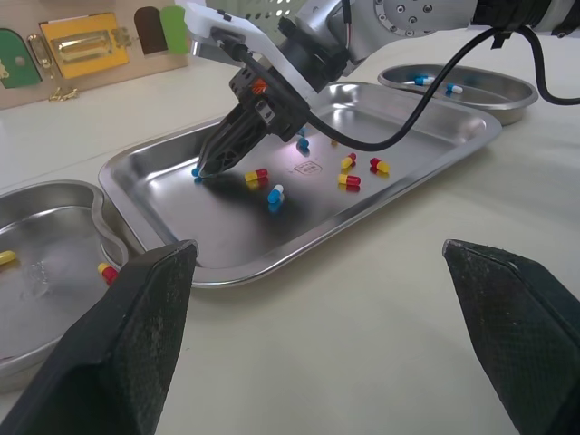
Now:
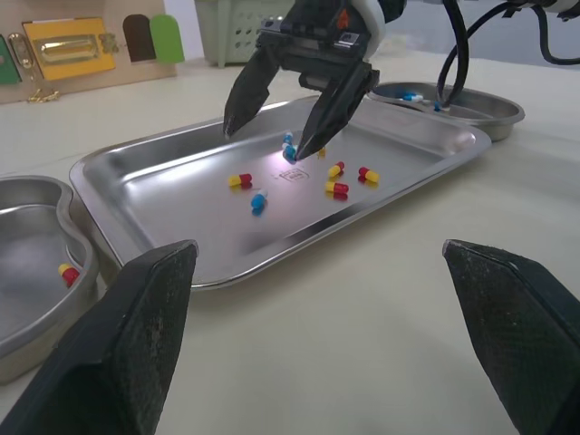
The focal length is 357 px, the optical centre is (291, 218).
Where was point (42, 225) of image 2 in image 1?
[77, 226]
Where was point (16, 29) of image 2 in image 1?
[34, 30]
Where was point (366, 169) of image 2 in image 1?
[377, 160]
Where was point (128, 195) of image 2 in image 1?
[153, 194]
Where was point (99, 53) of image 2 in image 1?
[113, 48]
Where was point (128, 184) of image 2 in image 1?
[152, 183]
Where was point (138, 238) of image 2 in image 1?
[165, 237]
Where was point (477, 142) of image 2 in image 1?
[487, 128]
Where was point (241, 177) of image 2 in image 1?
[257, 172]
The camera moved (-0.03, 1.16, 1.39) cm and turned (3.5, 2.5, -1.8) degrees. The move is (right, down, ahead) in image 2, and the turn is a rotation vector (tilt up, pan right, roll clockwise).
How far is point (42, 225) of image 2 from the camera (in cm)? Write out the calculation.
Match in image 1: (77, 226)
Lens distortion: small
Corrected for the turn = (77, 226) rotated by (-3.5, -2.5, 1.8) degrees = (54, 241)
Shift in y = 241 - 225 = 16 px
Pixels from centre = 241 - 218 = 23 px
Depth = (focal length * move down - pixels from centre * move ahead) / shift = (357 * 1.16 - 23 * 1.39) / 16 = (414.12 - 31.97) / 16 = 382.15 / 16 = 23.9 cm
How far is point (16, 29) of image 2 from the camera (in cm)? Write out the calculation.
Match in image 1: (34, 30)
Lens distortion: small
Corrected for the turn = (34, 30) rotated by (-3.5, -2.5, 1.8) degrees = (24, 43)
Shift in y = 43 - 29 = 14 px
Pixels from centre = 43 - 218 = -175 px
Depth = (focal length * move down - pixels from centre * move ahead) / shift = (357 * 1.16 - (-175) * 1.39) / 14 = (414.12 - (-243.25)) / 14 = 657.37 / 14 = 47.0 cm
